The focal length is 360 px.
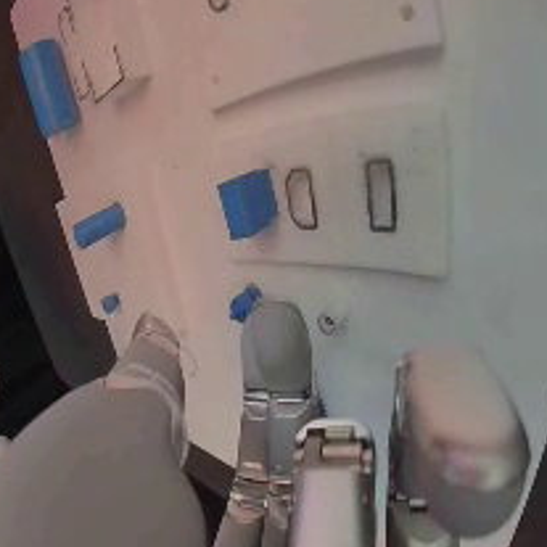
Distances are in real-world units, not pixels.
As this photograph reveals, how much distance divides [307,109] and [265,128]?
24mm

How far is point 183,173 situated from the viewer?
22.1cm

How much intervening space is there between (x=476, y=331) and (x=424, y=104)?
0.238 ft

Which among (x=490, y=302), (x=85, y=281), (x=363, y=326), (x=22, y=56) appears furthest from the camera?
(x=85, y=281)

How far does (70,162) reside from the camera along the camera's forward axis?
1.005ft

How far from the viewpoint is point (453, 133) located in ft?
0.42

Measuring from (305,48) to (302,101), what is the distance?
0.067 feet

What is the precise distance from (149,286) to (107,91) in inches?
4.81

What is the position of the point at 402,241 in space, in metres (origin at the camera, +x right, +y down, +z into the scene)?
(0.052, -0.012, 0.147)

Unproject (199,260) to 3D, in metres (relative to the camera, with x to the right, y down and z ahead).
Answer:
(-0.048, -0.008, 0.237)

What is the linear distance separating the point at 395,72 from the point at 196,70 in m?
0.10

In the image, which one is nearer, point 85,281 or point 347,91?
point 347,91

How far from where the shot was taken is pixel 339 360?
0.19m

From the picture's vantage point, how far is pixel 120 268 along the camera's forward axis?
0.944 ft

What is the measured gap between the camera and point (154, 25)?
0.641 feet

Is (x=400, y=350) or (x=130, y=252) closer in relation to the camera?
(x=400, y=350)

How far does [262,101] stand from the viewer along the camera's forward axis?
173 mm

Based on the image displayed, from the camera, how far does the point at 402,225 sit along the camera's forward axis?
0.476 ft

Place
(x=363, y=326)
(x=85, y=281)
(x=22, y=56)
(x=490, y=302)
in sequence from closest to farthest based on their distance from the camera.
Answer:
(x=490, y=302) < (x=363, y=326) < (x=22, y=56) < (x=85, y=281)

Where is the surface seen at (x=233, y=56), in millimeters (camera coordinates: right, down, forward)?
(-15, -83, 166)

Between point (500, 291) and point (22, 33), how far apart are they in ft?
1.33

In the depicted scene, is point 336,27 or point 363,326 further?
point 363,326

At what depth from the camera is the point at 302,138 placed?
16.2 cm
